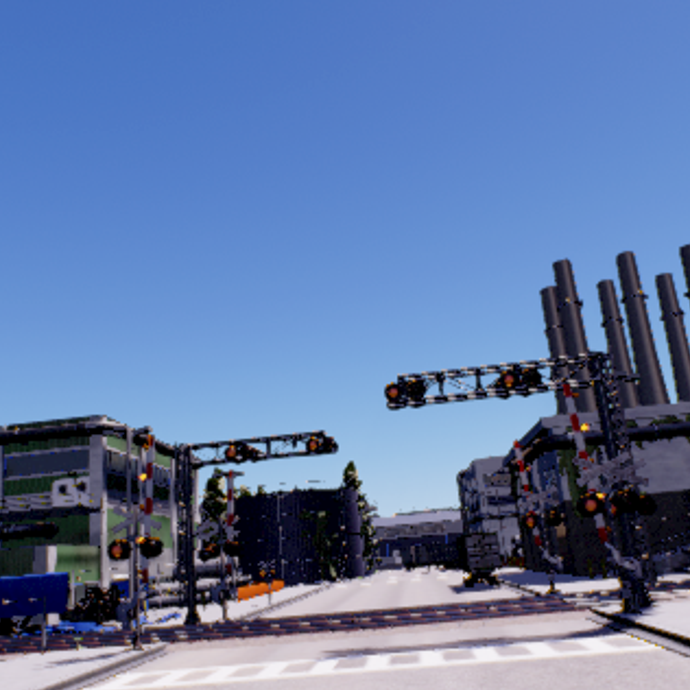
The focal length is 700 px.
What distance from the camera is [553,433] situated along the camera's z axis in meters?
47.8

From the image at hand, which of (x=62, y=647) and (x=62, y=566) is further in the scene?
(x=62, y=566)

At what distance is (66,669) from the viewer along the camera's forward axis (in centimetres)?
1999

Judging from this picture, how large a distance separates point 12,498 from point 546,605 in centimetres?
4257

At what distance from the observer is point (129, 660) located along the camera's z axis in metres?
21.7

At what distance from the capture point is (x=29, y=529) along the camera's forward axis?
49790 millimetres

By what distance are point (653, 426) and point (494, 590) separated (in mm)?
15202

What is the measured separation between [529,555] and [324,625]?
42.3 metres

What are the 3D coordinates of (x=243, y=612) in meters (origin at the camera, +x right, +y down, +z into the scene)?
(-5.83, 15.54, 39.26)

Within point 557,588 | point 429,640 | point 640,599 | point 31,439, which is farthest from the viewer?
point 31,439

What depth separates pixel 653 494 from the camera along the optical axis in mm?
46492

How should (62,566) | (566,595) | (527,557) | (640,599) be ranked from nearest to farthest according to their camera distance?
(640,599) → (566,595) → (62,566) → (527,557)

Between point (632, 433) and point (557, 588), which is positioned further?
point (632, 433)

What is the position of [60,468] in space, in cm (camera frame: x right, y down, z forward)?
(-2207, 980, 5336)

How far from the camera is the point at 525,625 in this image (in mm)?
23166

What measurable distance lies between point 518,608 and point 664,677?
1436 cm

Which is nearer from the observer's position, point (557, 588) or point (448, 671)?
point (448, 671)

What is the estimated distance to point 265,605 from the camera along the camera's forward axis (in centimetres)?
4401

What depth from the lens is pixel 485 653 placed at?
17.7m

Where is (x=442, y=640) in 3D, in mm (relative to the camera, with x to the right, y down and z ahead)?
(2991, 9206, 21081)

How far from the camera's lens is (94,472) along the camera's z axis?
52.7 meters

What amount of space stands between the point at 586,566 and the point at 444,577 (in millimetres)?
29464

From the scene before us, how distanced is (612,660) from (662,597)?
486 inches
